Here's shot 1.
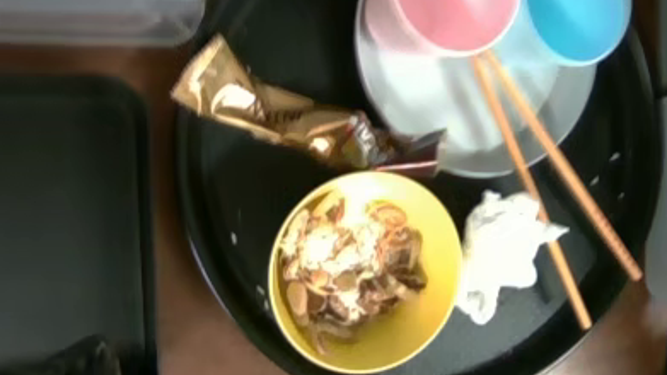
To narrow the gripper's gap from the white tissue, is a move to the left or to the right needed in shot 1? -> right
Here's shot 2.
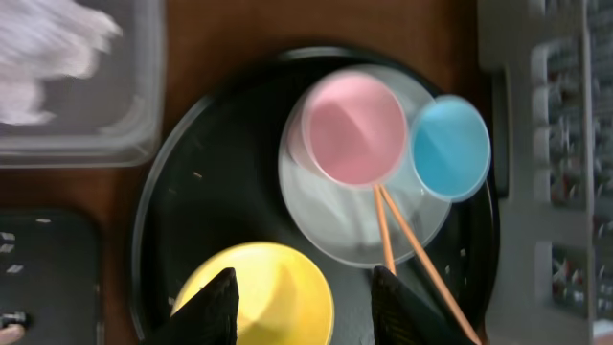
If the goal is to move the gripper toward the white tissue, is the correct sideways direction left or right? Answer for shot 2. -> left
